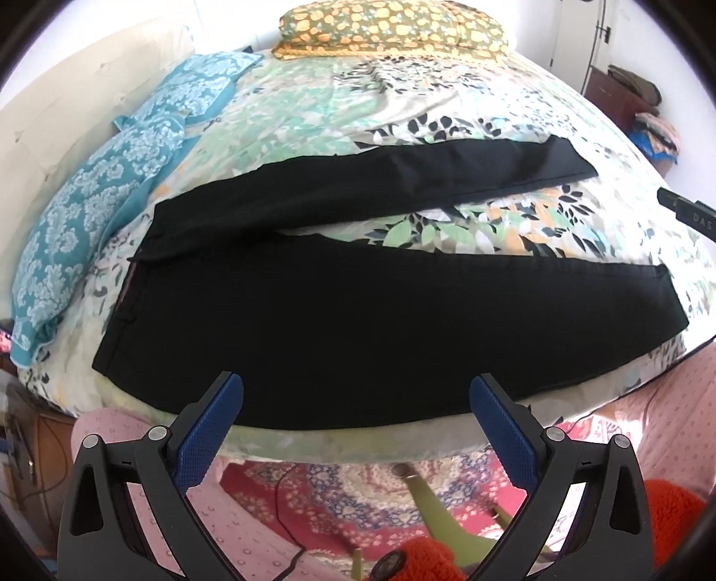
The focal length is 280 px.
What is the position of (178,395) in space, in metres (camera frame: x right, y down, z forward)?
(-0.200, 0.113, 0.252)

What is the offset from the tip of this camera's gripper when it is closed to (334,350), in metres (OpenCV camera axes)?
(-0.019, 0.019, 0.137)

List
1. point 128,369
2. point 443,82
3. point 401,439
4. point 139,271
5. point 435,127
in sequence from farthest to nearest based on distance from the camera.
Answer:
point 443,82 > point 435,127 > point 139,271 > point 128,369 > point 401,439

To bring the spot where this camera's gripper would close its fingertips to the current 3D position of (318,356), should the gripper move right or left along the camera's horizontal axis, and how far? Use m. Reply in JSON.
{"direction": "left", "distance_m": 0.035}

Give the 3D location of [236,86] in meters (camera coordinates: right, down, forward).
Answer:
(-0.458, -0.812, 0.762)

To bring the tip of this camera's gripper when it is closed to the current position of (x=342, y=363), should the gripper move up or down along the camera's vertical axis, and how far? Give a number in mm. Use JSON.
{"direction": "down", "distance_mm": 30}

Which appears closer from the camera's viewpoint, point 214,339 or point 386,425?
point 386,425

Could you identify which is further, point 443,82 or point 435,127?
point 443,82

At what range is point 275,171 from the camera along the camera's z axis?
1.427 feet

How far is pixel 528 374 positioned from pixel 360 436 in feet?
0.590

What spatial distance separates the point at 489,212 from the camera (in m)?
0.351

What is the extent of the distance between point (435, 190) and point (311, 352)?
0.271 metres

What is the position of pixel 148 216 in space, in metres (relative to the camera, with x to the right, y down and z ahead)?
(-0.430, -0.166, 0.439)

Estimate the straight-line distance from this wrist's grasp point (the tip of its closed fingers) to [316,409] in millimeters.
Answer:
138

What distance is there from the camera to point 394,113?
20.08 inches

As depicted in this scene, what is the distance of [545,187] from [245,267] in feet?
1.629

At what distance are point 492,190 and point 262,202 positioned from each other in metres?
0.355

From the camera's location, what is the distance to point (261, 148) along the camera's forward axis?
490 millimetres

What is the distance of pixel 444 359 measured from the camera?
25.0 cm

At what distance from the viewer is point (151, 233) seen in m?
0.397

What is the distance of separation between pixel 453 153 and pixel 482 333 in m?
0.334

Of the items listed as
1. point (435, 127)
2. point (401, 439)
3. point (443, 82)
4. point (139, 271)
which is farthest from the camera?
point (443, 82)

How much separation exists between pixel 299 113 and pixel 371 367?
0.605m

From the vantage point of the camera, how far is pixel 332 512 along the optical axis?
52.8 cm

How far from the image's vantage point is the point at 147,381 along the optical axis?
0.260 metres

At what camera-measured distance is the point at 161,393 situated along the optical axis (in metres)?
0.253
